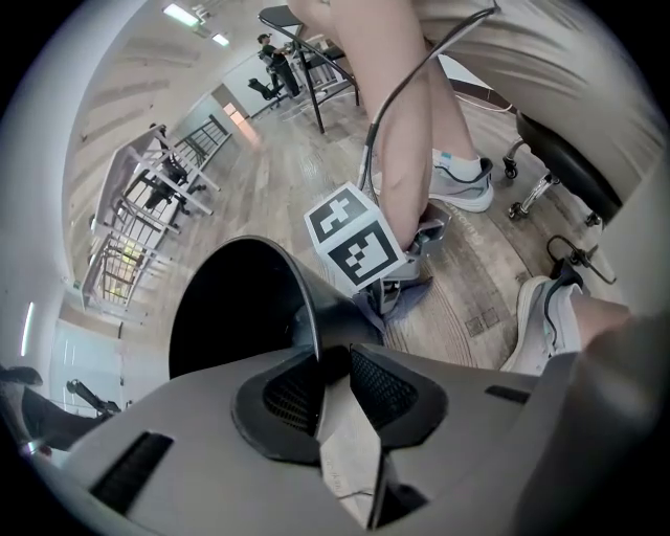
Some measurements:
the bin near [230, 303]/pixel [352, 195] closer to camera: Pixel [352, 195].
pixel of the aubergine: No aubergine visible.
